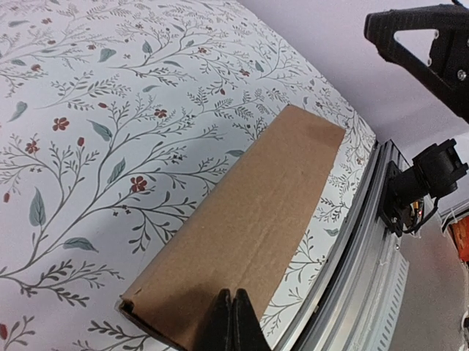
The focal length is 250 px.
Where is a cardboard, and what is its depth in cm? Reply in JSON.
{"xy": [238, 241], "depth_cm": 11.4}
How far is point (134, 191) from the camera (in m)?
0.20
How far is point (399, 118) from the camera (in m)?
0.52
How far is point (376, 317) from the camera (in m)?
0.24
